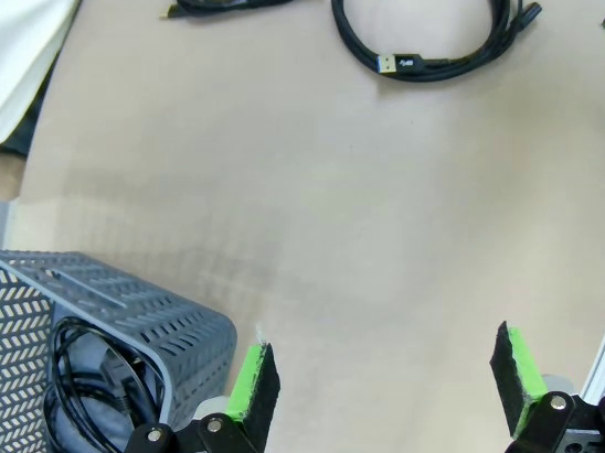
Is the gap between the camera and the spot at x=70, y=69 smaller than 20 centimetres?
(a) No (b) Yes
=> (a)
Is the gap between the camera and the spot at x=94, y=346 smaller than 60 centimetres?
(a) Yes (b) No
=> (a)
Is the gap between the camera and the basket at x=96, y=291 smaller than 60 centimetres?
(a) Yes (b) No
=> (a)
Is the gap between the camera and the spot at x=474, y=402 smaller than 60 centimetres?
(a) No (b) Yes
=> (b)
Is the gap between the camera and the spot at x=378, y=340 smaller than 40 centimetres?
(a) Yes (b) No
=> (a)
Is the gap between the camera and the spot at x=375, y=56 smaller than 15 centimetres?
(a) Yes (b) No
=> (b)
